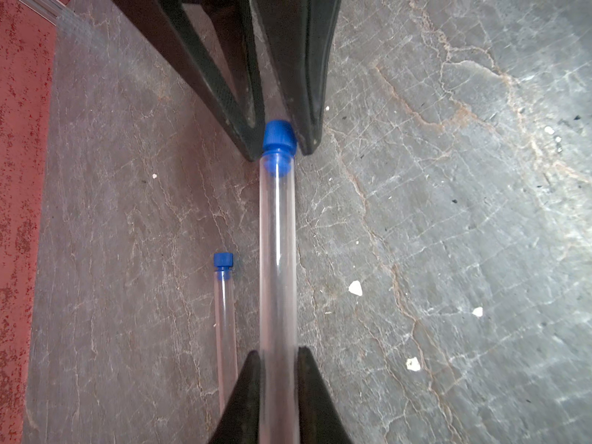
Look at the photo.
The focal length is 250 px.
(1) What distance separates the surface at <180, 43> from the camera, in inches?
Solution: About 3.3 inches.
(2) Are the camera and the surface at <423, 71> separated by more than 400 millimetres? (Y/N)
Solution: N.
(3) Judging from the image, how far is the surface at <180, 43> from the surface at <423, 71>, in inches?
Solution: About 6.1 inches.
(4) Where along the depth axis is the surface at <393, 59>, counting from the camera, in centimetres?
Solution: About 17.8 centimetres.
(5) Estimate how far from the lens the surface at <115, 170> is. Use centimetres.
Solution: About 30.6 centimetres.
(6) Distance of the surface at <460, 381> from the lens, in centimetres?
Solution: About 13.7 centimetres.
